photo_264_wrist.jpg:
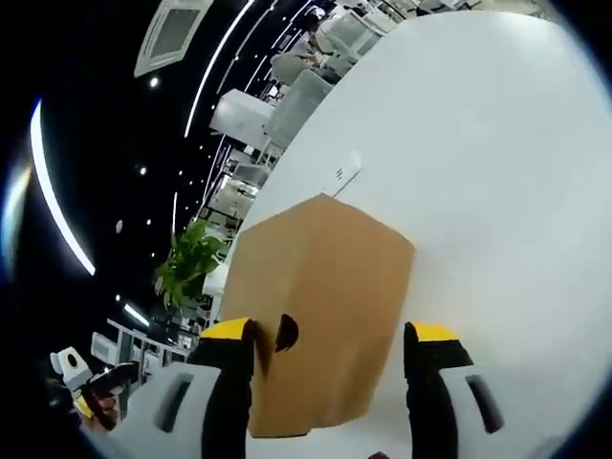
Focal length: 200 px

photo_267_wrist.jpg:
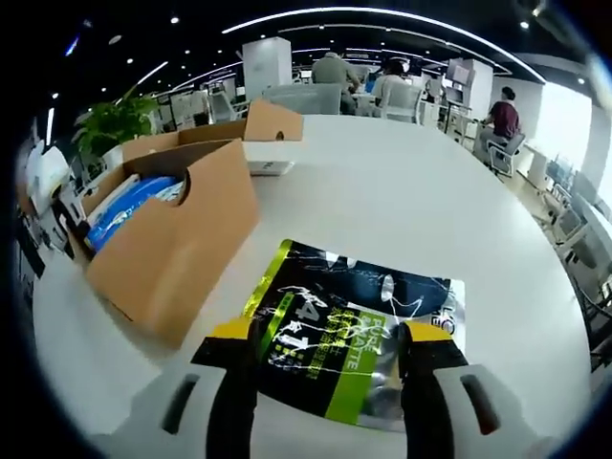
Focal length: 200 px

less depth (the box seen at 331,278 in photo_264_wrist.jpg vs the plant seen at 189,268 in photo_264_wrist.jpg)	The box
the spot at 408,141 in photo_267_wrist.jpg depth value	0.45m
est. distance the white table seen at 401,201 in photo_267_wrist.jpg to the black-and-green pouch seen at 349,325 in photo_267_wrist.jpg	0.17m
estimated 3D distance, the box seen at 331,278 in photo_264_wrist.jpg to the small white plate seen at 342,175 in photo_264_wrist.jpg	0.23m
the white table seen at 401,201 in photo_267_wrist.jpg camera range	0.24m
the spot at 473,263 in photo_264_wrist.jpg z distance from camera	0.10m
